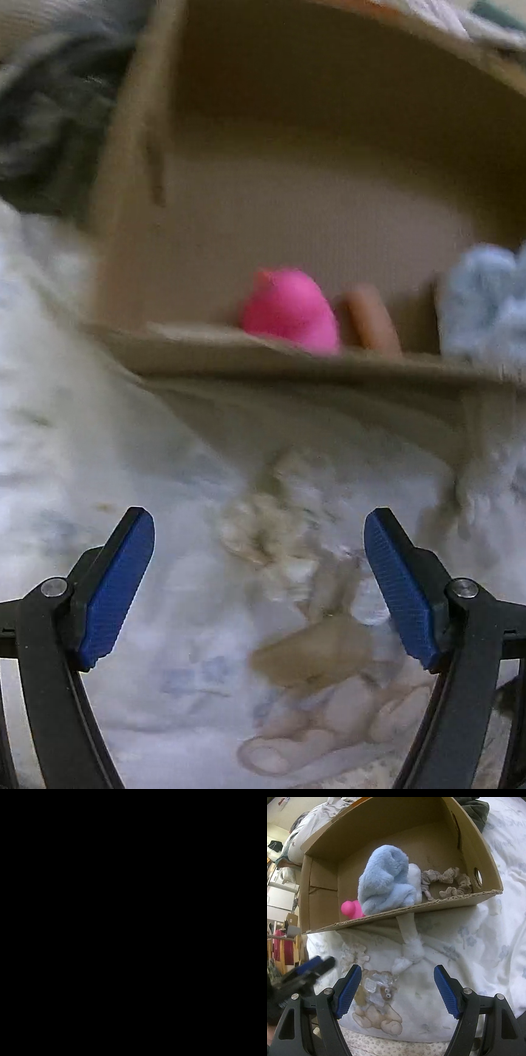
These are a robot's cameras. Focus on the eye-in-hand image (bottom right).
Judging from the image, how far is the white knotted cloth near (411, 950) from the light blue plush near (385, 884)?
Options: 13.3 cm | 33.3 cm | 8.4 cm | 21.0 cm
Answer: 8.4 cm
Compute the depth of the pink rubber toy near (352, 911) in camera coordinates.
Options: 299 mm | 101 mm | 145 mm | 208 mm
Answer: 208 mm
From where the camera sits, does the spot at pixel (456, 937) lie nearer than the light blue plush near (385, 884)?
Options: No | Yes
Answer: No
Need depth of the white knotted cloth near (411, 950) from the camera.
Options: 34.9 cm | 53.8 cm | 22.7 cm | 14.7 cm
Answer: 14.7 cm
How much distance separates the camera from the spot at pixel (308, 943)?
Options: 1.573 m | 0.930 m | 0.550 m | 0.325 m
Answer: 0.325 m
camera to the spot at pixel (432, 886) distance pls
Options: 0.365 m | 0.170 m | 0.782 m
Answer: 0.170 m
